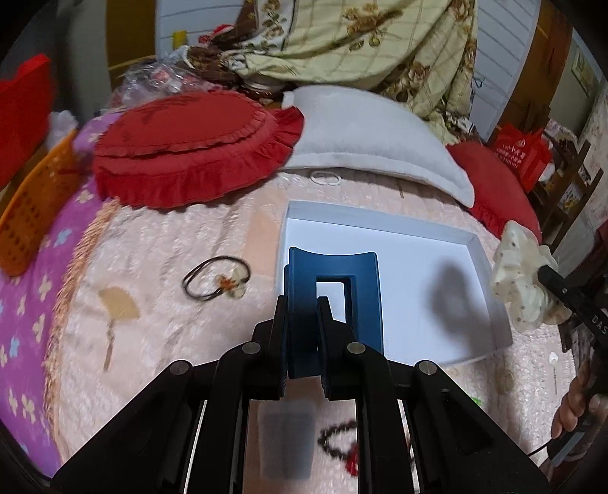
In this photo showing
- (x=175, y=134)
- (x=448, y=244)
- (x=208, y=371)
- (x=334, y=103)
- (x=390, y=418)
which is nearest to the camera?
(x=390, y=418)

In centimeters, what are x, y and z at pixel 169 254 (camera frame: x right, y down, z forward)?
(-16.2, 0.7, 25.8)

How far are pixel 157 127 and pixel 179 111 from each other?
0.057 meters

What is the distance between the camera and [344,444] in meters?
0.166

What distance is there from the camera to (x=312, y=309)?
0.385 ft

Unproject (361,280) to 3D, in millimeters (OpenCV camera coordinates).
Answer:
(33, 17, 124)

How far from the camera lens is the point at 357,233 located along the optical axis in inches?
12.74

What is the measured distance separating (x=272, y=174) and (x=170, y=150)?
15.6cm

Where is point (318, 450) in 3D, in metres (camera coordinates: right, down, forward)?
(0.017, 0.191, 0.161)

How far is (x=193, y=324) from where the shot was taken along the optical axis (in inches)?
8.49

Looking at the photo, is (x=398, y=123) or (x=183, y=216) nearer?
(x=183, y=216)

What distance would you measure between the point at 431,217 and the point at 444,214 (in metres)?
0.040

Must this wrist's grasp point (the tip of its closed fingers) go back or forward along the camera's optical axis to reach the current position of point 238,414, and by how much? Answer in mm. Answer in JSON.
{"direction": "back", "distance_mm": 85}

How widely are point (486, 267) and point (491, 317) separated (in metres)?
0.085

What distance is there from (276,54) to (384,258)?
0.769m

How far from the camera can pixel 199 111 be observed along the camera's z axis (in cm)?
31.5

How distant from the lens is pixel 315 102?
386mm

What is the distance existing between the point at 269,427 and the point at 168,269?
205 millimetres

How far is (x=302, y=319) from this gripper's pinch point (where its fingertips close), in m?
0.017

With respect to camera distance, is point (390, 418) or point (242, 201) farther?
point (242, 201)

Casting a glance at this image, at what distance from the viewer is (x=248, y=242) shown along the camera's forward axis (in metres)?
0.280

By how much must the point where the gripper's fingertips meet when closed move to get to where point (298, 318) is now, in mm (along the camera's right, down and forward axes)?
(-1, 0, -17)

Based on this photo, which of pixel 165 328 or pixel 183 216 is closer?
pixel 165 328

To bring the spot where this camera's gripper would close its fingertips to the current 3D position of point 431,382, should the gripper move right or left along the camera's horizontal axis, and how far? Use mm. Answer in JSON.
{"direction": "right", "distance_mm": 39}

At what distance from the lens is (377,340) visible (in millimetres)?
112

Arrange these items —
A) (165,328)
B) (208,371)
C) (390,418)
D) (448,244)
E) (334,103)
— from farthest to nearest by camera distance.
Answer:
(334,103)
(448,244)
(165,328)
(208,371)
(390,418)

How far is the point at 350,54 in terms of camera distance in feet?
1.929
